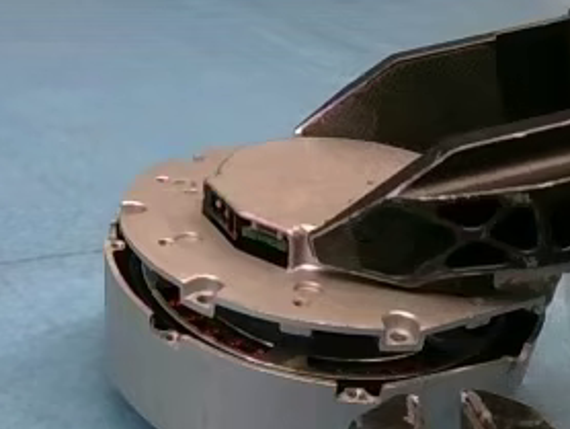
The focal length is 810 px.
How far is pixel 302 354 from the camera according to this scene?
0.141 meters

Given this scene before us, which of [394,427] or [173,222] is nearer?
[394,427]

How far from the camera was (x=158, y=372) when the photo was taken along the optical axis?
157 mm

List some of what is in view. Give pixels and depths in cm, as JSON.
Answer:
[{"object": "motor housing", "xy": [212, 409], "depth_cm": 15.0}]

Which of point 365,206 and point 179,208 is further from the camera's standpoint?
point 179,208

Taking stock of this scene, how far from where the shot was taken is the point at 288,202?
157mm

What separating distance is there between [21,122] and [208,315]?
206 millimetres

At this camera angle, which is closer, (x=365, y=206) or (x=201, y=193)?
(x=365, y=206)

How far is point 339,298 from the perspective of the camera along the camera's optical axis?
139mm

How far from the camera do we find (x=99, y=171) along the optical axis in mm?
296

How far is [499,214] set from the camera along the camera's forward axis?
0.122m

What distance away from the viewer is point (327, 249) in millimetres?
141

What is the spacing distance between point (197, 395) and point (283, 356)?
20 millimetres

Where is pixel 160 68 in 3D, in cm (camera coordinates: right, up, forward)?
(-5.9, 6.9, 40.7)

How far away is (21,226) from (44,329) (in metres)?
0.055

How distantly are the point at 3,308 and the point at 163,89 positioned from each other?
190mm

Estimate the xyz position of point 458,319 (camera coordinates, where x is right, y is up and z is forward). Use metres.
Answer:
(0.029, -0.018, 0.133)

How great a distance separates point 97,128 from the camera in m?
0.331
